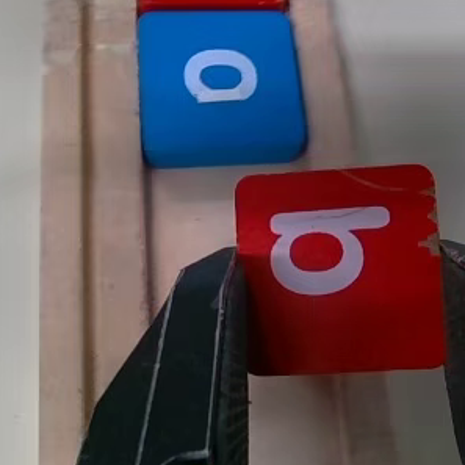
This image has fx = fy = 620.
> distance camera the wooden tray at (124,224)
around 13.2 cm
> So how far away from us is the small blue block at (221,100) in this picture?
around 13.5 cm
> How wide is the small blue block at (221,100) from the gripper's point of view?
around 3.5 cm
> Estimate how far the wooden tray at (124,224) lies from the small blue block at (221,100) in the physical scene.
around 3.4 cm
